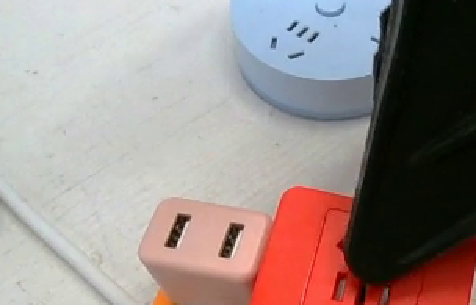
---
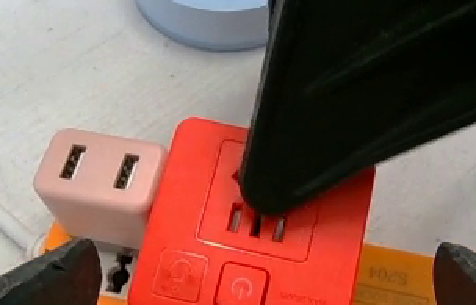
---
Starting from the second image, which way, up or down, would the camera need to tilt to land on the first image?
up
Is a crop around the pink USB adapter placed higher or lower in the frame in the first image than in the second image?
lower
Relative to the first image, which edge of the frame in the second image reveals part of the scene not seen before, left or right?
right
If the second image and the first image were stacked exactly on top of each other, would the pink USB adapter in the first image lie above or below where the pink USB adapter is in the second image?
below
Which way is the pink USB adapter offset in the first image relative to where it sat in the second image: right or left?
right
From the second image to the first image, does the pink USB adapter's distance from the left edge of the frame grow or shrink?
grow
